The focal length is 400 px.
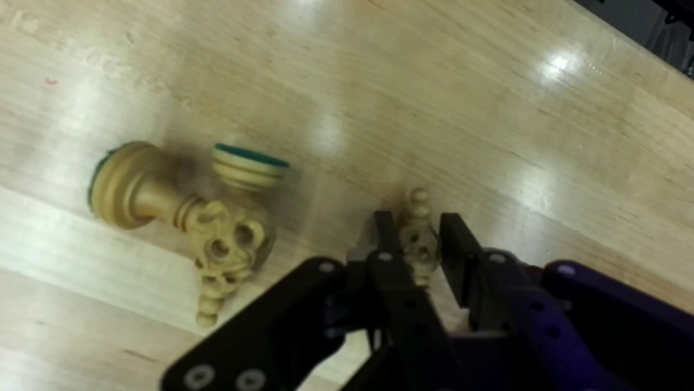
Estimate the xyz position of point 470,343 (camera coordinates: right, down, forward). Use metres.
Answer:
(0.028, 0.034, 0.092)

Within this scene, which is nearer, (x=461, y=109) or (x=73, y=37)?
(x=73, y=37)

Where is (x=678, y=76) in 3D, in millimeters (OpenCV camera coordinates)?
(167, -60, 201)

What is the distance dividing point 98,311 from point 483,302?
0.138m

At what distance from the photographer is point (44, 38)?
0.143 meters

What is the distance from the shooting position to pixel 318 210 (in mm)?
165

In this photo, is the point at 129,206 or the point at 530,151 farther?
the point at 530,151

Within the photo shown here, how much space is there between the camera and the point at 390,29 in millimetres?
169

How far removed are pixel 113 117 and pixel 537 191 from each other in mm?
183

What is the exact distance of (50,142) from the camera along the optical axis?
0.144 m

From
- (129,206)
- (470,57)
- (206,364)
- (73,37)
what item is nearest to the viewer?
(206,364)

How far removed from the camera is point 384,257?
125mm

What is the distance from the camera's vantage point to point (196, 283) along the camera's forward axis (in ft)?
0.513

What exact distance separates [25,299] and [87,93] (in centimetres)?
7.8

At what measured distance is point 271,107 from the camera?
0.525 feet

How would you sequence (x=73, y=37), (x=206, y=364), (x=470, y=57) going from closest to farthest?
(x=206, y=364) → (x=73, y=37) → (x=470, y=57)

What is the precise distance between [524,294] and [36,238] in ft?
0.538

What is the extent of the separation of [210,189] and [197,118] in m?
0.028

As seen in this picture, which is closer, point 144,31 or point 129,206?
point 129,206

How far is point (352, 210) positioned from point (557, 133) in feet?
0.345

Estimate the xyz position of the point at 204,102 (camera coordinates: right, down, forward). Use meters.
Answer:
(-0.056, -0.036, 0.155)

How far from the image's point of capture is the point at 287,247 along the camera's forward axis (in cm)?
16.2

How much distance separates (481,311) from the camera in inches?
4.86
